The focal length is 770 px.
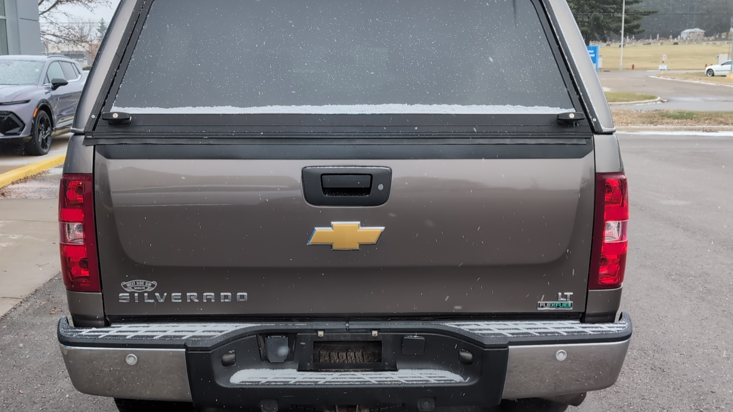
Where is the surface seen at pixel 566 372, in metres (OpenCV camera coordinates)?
(0.71, 0.59, 2.74)

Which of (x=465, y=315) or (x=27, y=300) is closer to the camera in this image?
(x=465, y=315)

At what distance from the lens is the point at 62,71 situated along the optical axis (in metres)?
14.6

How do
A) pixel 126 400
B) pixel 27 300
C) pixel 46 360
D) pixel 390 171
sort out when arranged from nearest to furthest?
1. pixel 390 171
2. pixel 126 400
3. pixel 46 360
4. pixel 27 300

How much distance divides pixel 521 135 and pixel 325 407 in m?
1.18

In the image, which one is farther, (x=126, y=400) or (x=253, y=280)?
(x=126, y=400)

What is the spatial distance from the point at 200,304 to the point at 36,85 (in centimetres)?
1193

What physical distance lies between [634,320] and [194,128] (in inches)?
147

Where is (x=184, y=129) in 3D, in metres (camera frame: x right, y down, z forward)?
(-0.63, -0.26, 2.66)

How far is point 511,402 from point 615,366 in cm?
106

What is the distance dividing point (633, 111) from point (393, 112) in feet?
80.7

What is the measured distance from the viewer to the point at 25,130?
41.0ft

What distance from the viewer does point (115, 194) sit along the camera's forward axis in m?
2.63

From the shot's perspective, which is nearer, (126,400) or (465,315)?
(465,315)

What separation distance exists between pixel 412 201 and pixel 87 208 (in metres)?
1.13

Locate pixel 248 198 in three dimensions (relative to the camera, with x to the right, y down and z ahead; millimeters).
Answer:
(-405, -27, 2631)

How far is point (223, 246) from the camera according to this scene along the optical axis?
8.77 ft

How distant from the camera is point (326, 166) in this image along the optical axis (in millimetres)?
2635

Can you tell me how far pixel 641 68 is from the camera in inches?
3154

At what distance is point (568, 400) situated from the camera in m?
3.35

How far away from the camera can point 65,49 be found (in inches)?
1639

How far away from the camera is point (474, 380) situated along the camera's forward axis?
2695mm

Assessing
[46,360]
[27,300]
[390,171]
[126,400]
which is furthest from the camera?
[27,300]
